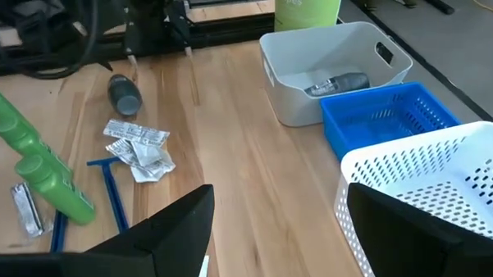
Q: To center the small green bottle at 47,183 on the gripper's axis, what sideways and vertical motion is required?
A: left: 20.9cm, down: 6.2cm
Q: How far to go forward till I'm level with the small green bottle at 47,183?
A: 12.1cm
